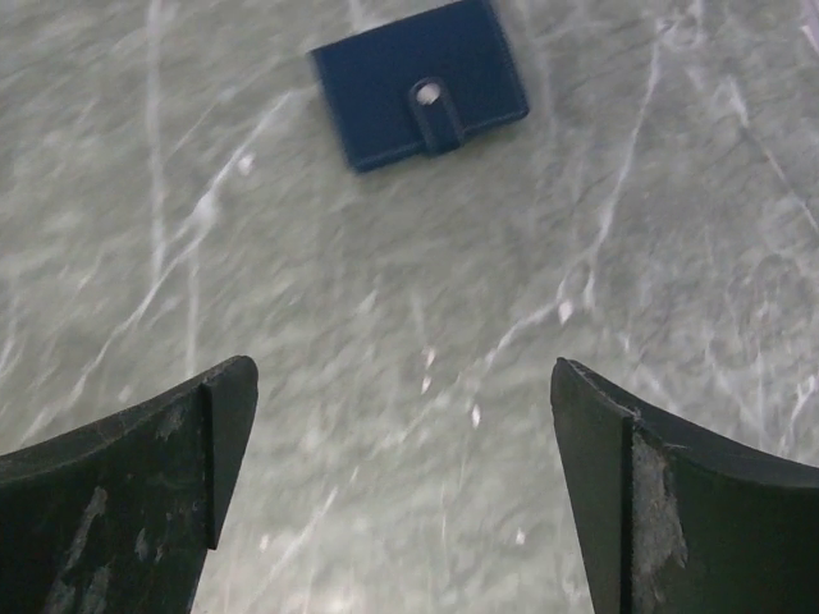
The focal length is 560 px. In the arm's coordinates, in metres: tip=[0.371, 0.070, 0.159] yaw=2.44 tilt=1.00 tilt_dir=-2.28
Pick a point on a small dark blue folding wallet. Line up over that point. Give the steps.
Small dark blue folding wallet: pixel (422, 86)
Where the gripper would land: (410, 374)
Offset right in the image ≈ 0.007 m
Offset up in the image ≈ 0.153 m
Image right, in the arm's axes = (cos(yaw), sin(yaw)) = (cos(2.44), sin(2.44)) = (-0.764, 0.645)
Image up, in the arm's axes = (-sin(yaw), cos(yaw)) = (-0.645, -0.764)
Move = offset right · image right + offset up · image up = 0.007 · (-0.764, 0.645) + 0.153 · (-0.645, -0.764) = (-0.104, -0.112) m
Target = tip + move = (0.371, 0.070) + (-0.104, -0.112) = (0.267, -0.042) m
Length of the move = √((-0.104)² + (-0.112)²) = 0.153 m
Lined up already (within 0.02 m)? 0.153 ≥ 0.02, so no
